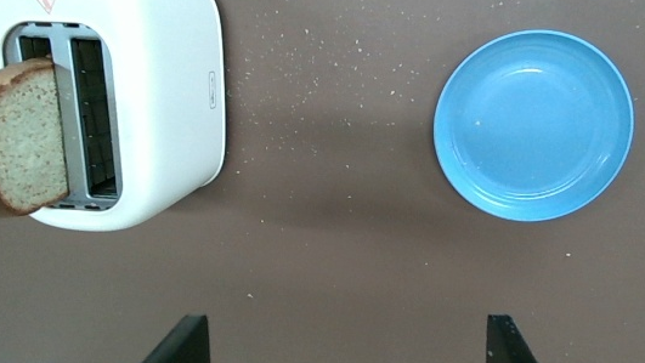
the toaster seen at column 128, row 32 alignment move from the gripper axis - left: 179 mm; up: 132 mm
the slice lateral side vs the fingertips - left
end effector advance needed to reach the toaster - 198 mm
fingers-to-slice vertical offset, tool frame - up: 44 mm
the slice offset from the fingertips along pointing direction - 177 mm
